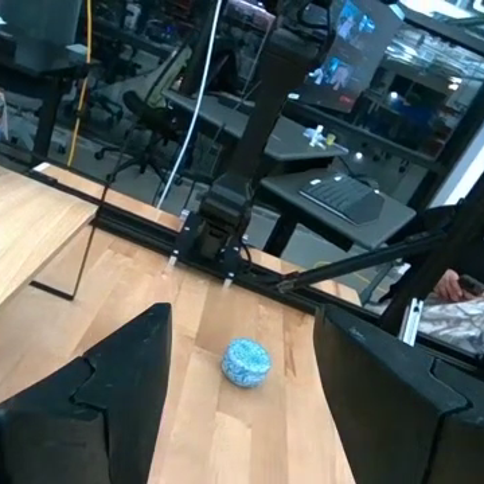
Query: Before I do anything, I need to know how wide the blue patterned holder is. Tell me briefly.
Result: 59 millimetres wide.
Query: How far from the camera would you say the blue patterned holder is? Tell me briefly.
Result: It's about 565 millimetres away.
